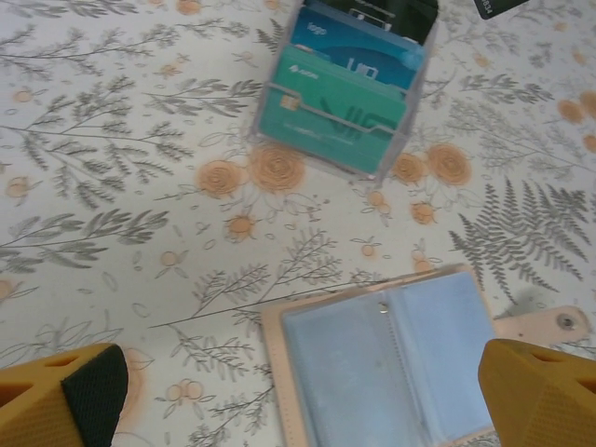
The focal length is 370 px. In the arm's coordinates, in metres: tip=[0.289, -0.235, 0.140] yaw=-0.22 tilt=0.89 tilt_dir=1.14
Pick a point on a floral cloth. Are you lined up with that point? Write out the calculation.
Floral cloth: pixel (158, 223)
Going straight down, the gripper lands at: (247, 375)
Error right in the picture ≈ -0.060 m
Error up in the picture ≈ 0.089 m
Picture right, in the arm's axes = (cos(yaw), sin(yaw)) = (cos(-0.22), sin(-0.22)) = (0.976, -0.218)
Picture up, in the arm's axes = (-sin(yaw), cos(yaw)) = (0.218, 0.976)
Move = error right · picture right + error up · picture up = -0.060 · (0.976, -0.218) + 0.089 · (0.218, 0.976) = (-0.039, 0.100) m
Target = tip + move = (0.289, -0.235) + (-0.039, 0.100) = (0.250, -0.135) m
Distance to move = √((-0.039)² + 0.100²) = 0.107 m
Lined up (within 0.02 m)? 0.107 ≥ 0.02, so no
